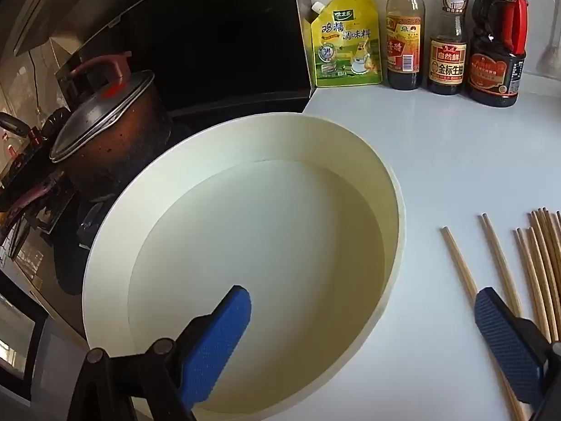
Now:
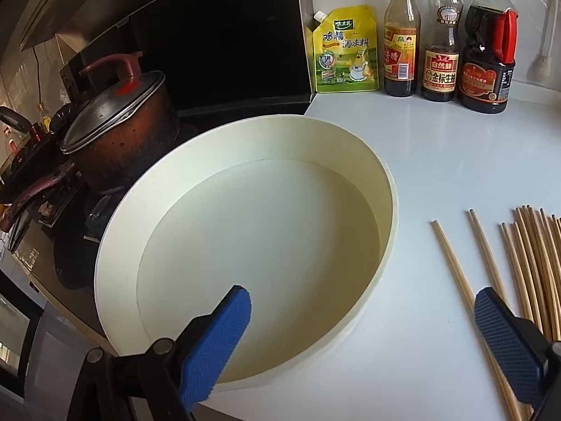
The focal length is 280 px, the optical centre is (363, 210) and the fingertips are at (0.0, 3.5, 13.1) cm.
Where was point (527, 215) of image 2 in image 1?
[543, 219]
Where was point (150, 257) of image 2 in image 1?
[143, 264]
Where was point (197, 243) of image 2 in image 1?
[190, 250]
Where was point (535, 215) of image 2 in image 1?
[551, 219]
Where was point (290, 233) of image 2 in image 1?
[287, 240]
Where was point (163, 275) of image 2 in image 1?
[156, 282]
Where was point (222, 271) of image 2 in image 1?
[217, 277]
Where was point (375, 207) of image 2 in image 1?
[378, 211]
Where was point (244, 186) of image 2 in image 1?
[238, 189]
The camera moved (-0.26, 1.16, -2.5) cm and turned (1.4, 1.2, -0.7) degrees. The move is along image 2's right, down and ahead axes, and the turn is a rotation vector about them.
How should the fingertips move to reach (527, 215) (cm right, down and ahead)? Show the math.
In image 1: (543, 219)
Lens distortion: significant, but it mostly cancels in the depth
Corrected for the turn = (543, 219) rotated by (-1.4, -1.2, 0.7) degrees = (535, 228)
Parallax in y = 228 - 215 = 13 px
Pixels from centre = 228 - 210 = 18 px
Depth = (focal length * move down - pixels from centre * move ahead) / parallax = (280 * 1.16 - 18 * (-2.5)) / 13 = (324.8 - (-45)) / 13 = 369.8 / 13 = 28.4 cm
Right of the camera ~ 19.0 cm
Down from the camera ~ 0.6 cm
Offset = (right, down, depth) - fingertips = (19.0, 0.6, 28.4) - (0.0, 3.5, 13.1) = (19.0, -2.9, 15.3) cm
If I closed now, would that point be between the fingertips? no
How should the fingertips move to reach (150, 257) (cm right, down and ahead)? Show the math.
In image 1: (143, 264)
Lens distortion: too large to triangulate
Depth by eye ~ 23.8 cm
Right of the camera ~ -23.2 cm
Down from the camera ~ 5.1 cm
Offset = (right, down, depth) - fingertips = (-23.2, 5.1, 23.8) - (0.0, 3.5, 13.1) = (-23.2, 1.6, 10.7) cm
If I closed now, would that point be between the fingertips? no
